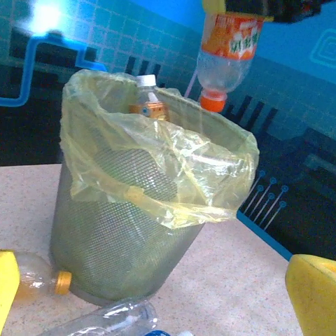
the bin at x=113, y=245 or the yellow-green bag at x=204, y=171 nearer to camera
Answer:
the yellow-green bag
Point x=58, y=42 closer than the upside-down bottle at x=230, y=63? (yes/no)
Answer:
No.
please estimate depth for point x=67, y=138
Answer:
Roughly 0.290 m from the viewpoint.
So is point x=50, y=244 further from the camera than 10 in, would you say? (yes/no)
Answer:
Yes.
